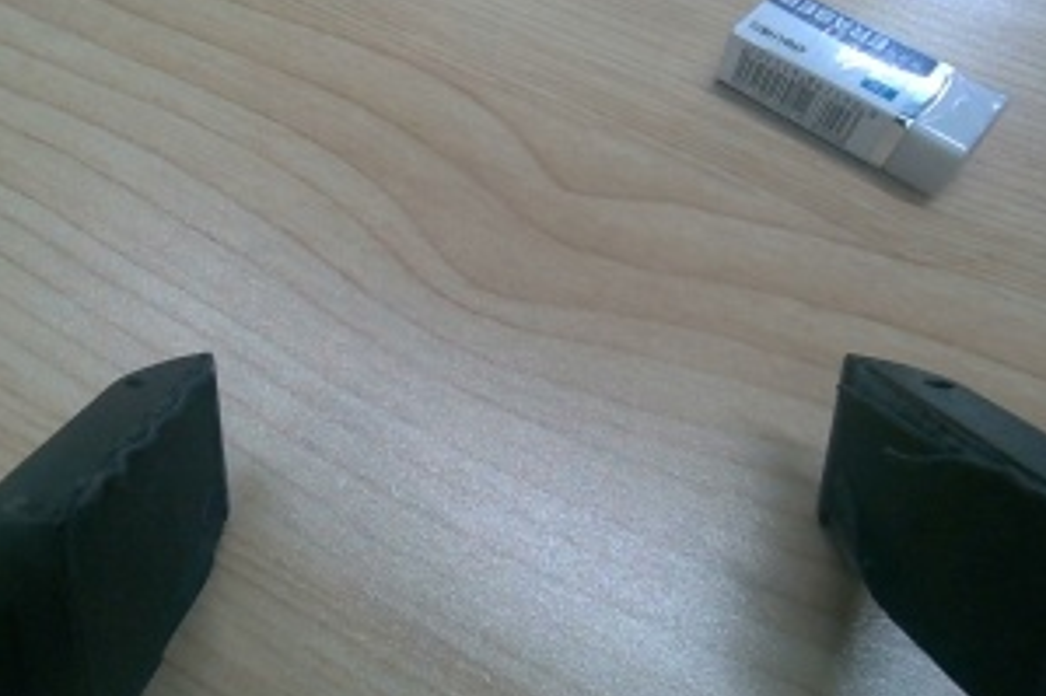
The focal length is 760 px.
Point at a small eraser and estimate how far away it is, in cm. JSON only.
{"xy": [851, 82], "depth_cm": 12.5}
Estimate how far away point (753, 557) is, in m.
0.099
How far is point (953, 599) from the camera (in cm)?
7.0
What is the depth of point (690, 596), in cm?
9.7
